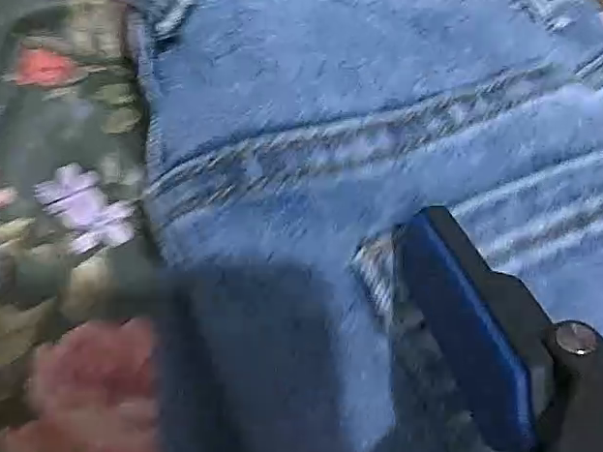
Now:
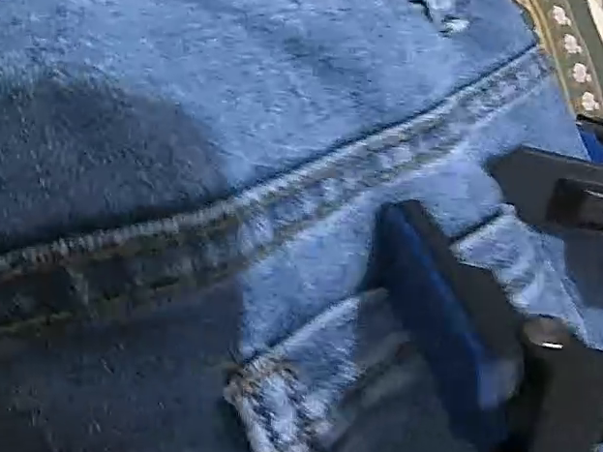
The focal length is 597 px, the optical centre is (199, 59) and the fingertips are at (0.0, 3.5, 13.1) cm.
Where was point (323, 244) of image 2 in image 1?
[450, 152]
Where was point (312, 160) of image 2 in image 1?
[436, 95]
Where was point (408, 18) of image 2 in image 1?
[513, 17]
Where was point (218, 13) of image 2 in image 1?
[355, 8]
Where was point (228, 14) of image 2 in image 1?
[363, 9]
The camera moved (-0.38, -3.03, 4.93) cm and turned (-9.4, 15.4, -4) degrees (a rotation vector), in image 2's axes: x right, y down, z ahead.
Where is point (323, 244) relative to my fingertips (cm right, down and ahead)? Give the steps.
Same point in image 1: (450, 152)
Lens distortion: large, but it mostly cancels out here
Corrected for the turn = (450, 152) rotated by (9.4, -15.4, 4) degrees = (271, 60)
Parallax in y = 60 - 244 = -184 px
Pixels from centre = 60 - 59 = 1 px
Depth = (focal length · move down - pixels from centre · move ahead) / parallax = (597 · (-3.03) - 1 · 4.93) / (-184) = (-1808.91 - 4.93) / (-184) = -1813.84 / (-184) = 9.9 cm
Right of the camera ≈ 2.1 cm
Down from the camera ≈ 3.2 cm
From the fingertips = (right, down, depth) - fingertips = (2.1, 3.2, 9.9) - (0.0, 3.5, 13.1) = (2.1, -0.3, -3.2) cm
Would closing now pinch that exact spot? maybe
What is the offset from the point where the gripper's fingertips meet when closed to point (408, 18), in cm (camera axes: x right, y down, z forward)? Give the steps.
Same point in image 1: (513, 17)
Lens distortion: too large to triangulate
Depth by eye ≈ 14.9 cm
Right of the camera ≈ 5.5 cm
Down from the camera ≈ -1.1 cm
From the fingertips = (right, down, depth) - fingertips = (5.5, -1.1, 14.9) - (0.0, 3.5, 13.1) = (5.5, -4.6, 1.8) cm
Would closing now pinch that exact spot? no
